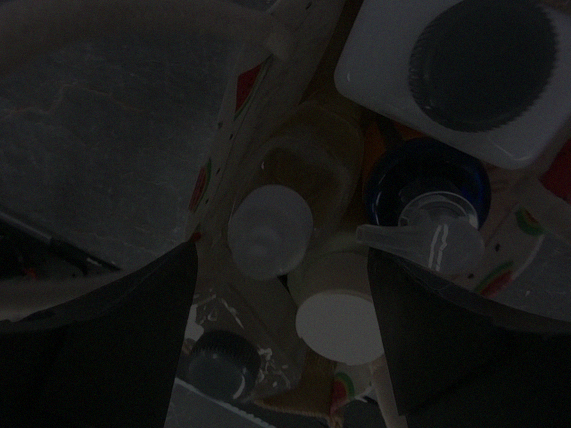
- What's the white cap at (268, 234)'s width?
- 0.030 m.
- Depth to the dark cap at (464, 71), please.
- 0.093 m.
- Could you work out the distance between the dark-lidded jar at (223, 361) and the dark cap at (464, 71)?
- 0.147 m.
